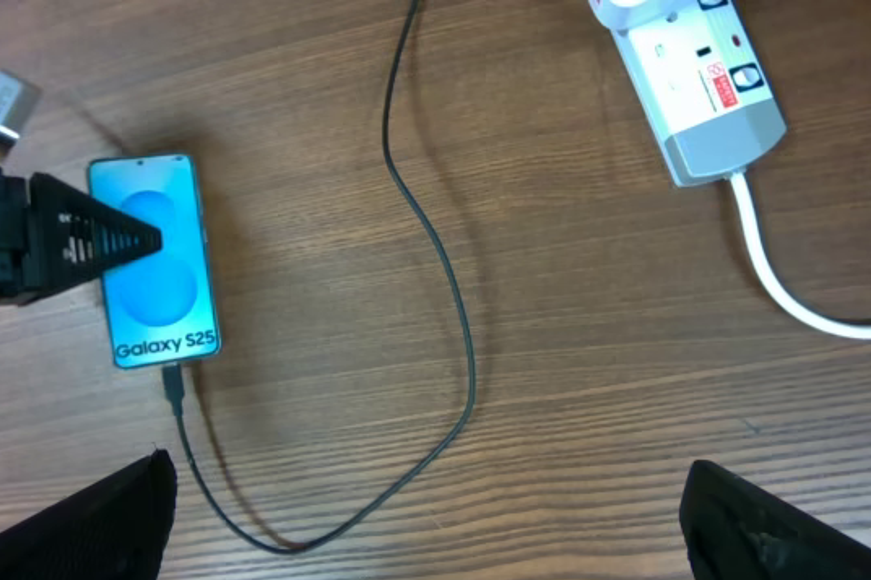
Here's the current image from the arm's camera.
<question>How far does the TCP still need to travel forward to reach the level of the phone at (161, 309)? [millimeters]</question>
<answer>243 millimeters</answer>
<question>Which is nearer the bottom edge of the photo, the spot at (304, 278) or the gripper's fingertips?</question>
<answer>the gripper's fingertips</answer>
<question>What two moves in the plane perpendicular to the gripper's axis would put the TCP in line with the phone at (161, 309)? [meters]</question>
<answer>0.182 meters to the left; 0.087 meters down</answer>
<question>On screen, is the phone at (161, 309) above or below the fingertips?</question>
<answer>above</answer>
